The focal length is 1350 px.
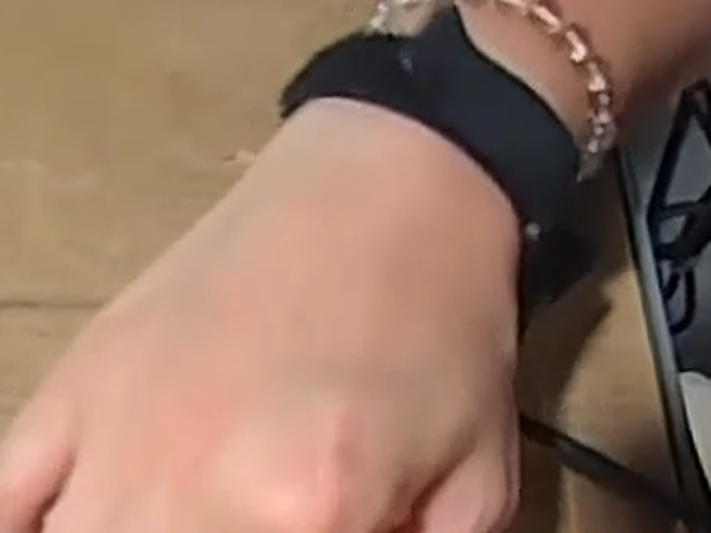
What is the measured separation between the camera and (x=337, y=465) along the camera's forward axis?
235mm

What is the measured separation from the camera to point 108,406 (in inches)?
9.94

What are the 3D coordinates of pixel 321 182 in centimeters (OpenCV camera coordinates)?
(-0.7, -1.7, 26.8)

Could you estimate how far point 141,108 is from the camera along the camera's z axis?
42.4 cm

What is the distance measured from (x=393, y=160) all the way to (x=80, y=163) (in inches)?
6.49

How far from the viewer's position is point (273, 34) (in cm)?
44.6

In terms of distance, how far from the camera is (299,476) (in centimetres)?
23.3

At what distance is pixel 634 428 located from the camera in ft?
1.196

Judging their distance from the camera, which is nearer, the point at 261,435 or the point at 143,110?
the point at 261,435

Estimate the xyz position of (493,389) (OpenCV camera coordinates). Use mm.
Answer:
(26, 23, 262)

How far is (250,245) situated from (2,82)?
19.4 cm

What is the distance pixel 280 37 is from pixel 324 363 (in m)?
0.222

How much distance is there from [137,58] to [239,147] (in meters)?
0.051

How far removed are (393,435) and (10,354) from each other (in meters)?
0.158

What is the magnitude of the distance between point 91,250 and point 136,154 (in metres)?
0.040

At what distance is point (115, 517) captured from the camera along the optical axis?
0.246 m

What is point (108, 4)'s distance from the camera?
0.449 meters

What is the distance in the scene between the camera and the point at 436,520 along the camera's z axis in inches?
10.43

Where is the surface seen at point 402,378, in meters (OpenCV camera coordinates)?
(0.008, 0.020, 0.247)

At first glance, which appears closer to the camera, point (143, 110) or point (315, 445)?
point (315, 445)
